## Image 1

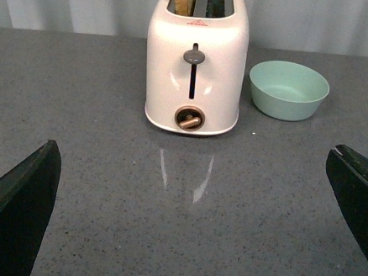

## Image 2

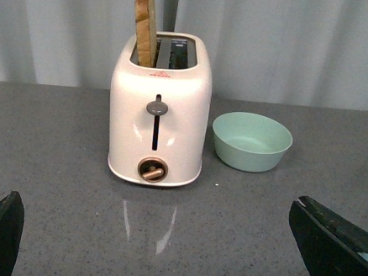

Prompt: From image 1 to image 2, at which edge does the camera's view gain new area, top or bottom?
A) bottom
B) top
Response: B

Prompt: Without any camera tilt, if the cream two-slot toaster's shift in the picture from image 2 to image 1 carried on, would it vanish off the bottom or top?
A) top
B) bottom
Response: A

